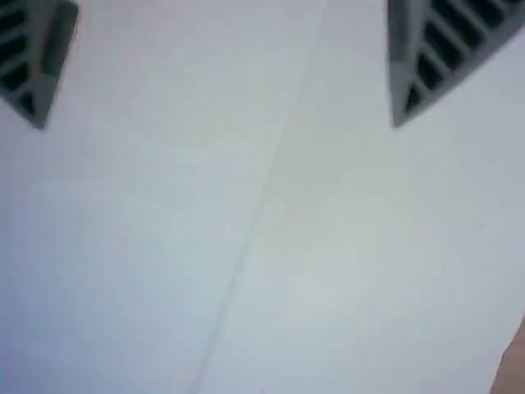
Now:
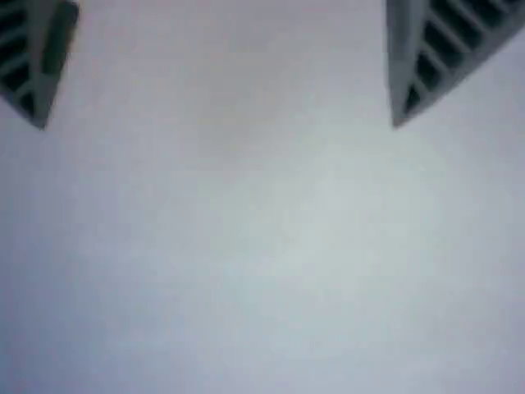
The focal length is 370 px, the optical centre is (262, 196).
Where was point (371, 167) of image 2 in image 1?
[495, 275]
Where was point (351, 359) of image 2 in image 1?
out of view
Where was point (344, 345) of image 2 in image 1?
out of view
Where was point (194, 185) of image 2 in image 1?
[340, 244]
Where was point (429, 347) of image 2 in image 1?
out of view
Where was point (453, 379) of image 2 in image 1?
out of view
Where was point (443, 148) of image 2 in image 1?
out of view
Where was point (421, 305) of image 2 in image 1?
out of view
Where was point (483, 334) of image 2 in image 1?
out of view
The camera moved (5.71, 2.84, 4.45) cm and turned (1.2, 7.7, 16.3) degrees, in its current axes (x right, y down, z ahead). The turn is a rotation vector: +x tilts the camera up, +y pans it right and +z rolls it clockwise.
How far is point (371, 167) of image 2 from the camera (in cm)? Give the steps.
Match in image 1: (495, 275)
Lens distortion: small
Without the rotation = (495, 275) rotated by (-1.2, -7.7, -16.3) degrees = (444, 220)
Disparity in x = 444 - 371 = 73 px
Pixels from centre = 444 - 262 = 182 px
Depth = (focal length × move right - pixels from centre × move ahead) / disparity = (370 × 5.71 - 182 × 4.45) / 73 = (2112.7 - 809.9) / 73 = 1302.8 / 73 = 17.8 cm
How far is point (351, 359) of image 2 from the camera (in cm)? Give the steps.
Match in image 1: out of view, so can't triangulate
Depth by eye ≈ 15.3 cm
